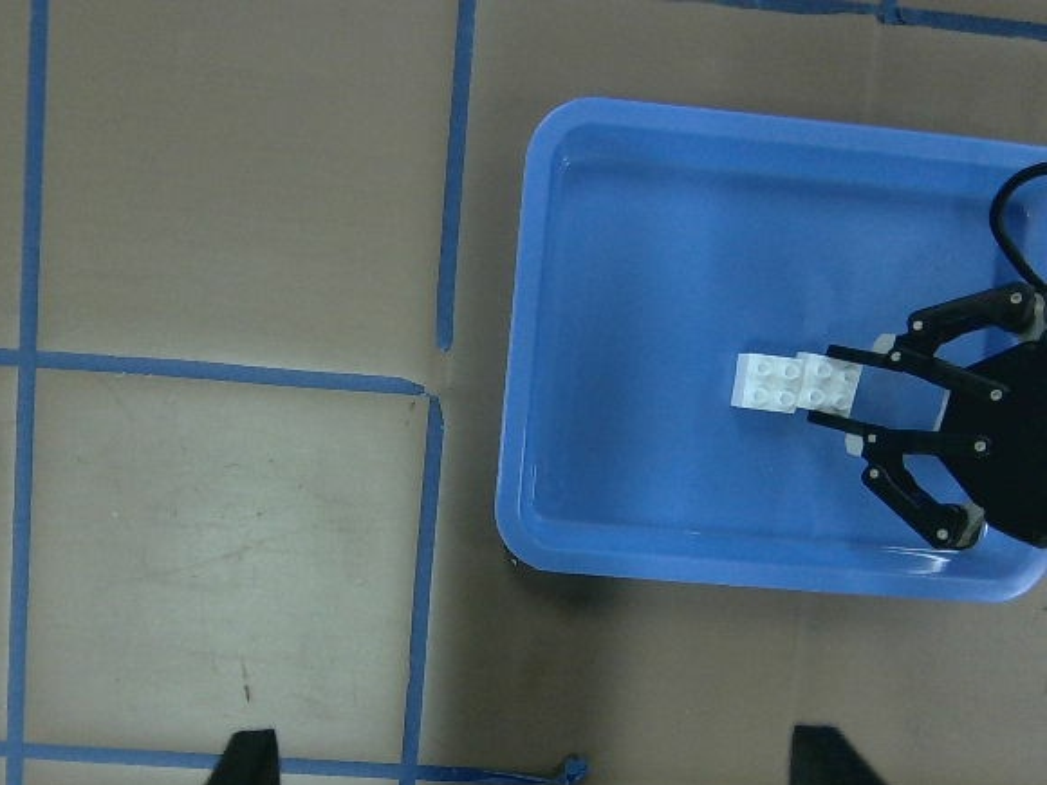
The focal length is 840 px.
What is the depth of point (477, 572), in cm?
51.4
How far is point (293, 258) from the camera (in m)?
0.491
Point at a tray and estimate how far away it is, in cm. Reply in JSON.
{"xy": [692, 239], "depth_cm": 49.9}
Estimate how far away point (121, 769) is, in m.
0.517
